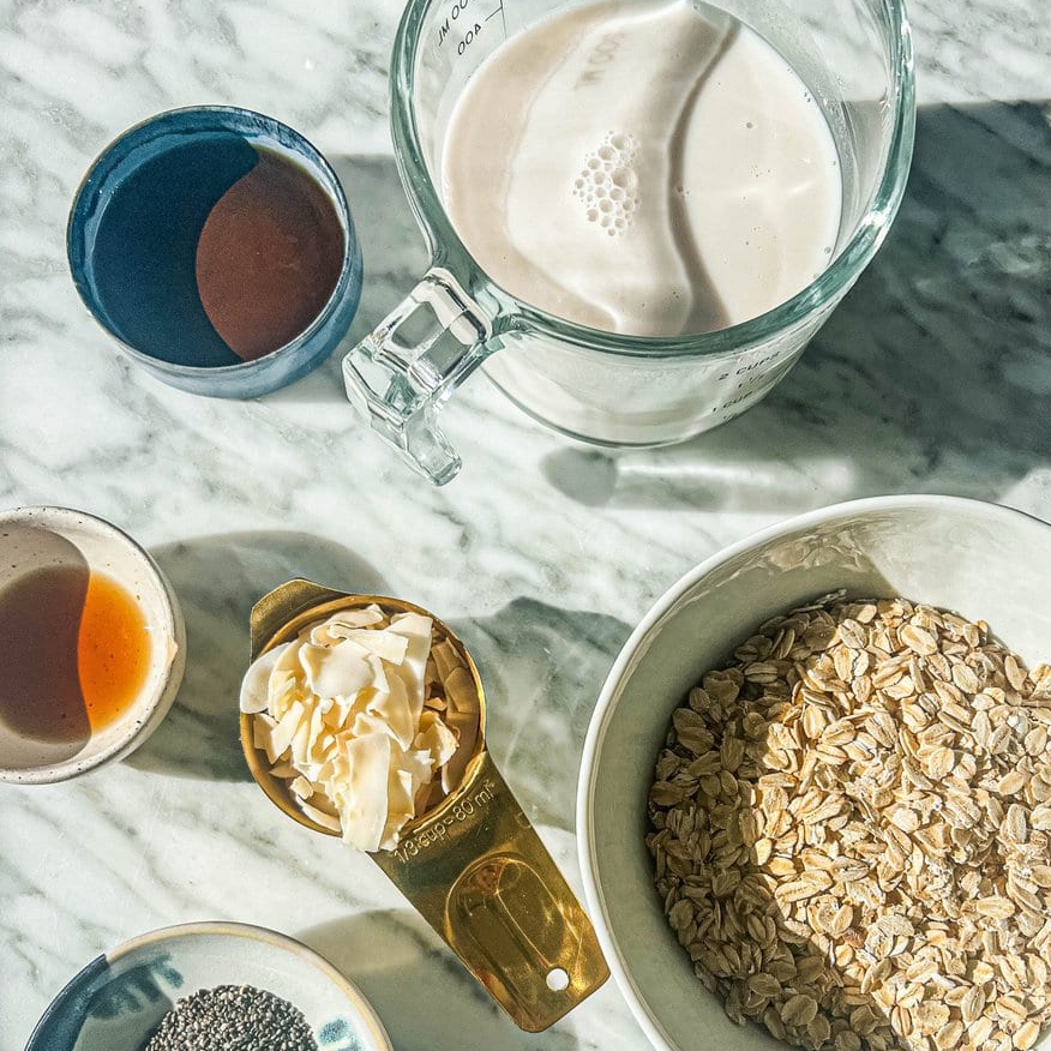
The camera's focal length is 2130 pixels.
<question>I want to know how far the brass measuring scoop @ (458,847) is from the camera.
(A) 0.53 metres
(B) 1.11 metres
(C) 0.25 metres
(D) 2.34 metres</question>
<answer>(A) 0.53 metres</answer>
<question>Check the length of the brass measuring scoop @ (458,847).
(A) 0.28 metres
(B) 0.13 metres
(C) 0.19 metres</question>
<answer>(B) 0.13 metres</answer>
